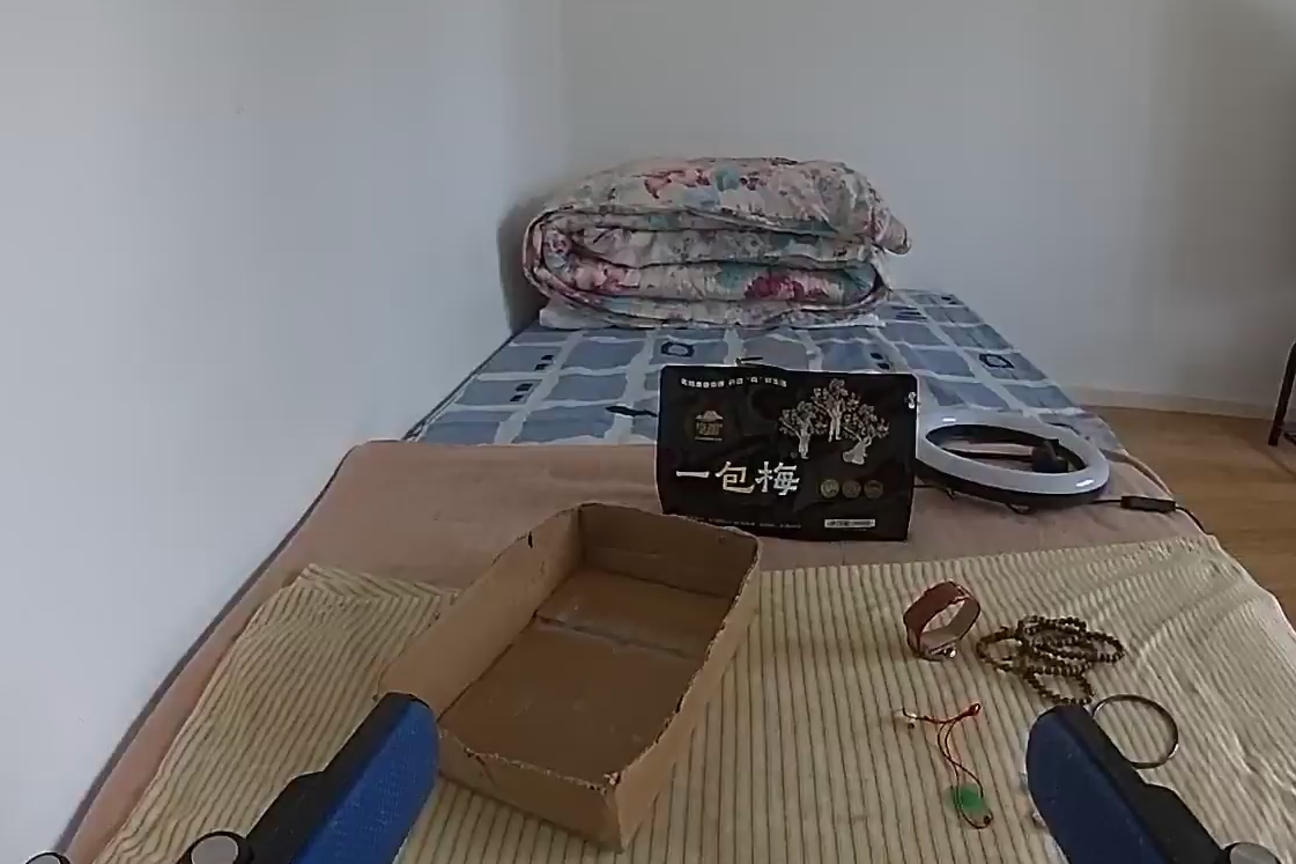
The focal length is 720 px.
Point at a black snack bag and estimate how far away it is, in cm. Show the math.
Location: (757, 448)
Edges: (656, 445), (914, 460)
Size in pixels = sqrt((914 - 656)^2 + (460 - 445)^2) = 258 px
Real size ≈ 23.5 cm
Depth = focal length * real size / size in pixels = 720 * 23.5 / 258 = 65.6 cm
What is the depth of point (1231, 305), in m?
1.74
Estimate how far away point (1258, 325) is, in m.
1.75
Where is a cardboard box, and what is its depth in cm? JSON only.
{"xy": [571, 672], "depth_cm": 48.1}
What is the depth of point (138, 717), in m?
0.41
